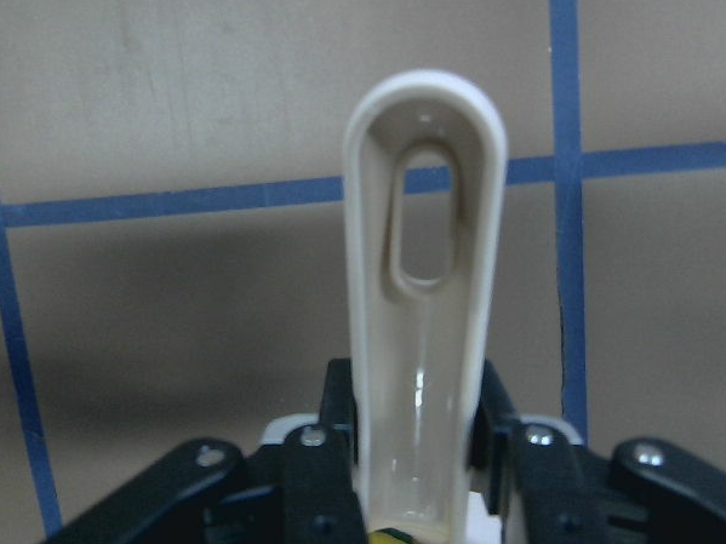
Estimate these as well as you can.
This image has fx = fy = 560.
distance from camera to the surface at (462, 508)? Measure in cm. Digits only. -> 15.0
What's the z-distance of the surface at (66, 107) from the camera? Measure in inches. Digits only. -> 9.6
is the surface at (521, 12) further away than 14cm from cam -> Yes.
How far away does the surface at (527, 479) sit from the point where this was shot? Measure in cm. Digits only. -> 9.4
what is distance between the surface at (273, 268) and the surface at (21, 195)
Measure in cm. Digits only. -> 12.0
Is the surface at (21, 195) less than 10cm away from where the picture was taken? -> No.
